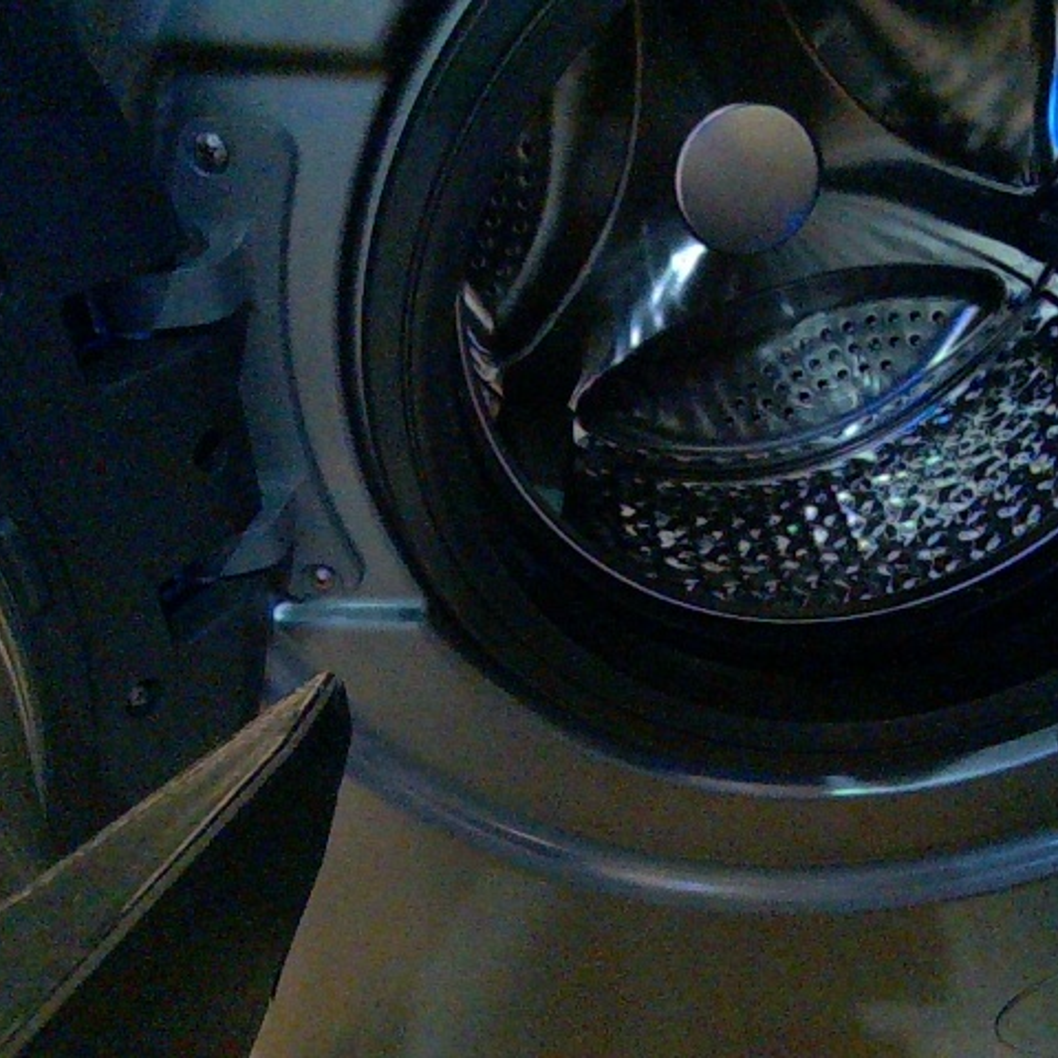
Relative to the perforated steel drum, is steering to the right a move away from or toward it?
toward
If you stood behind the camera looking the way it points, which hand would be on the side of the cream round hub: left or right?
right
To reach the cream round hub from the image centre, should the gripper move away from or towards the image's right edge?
towards
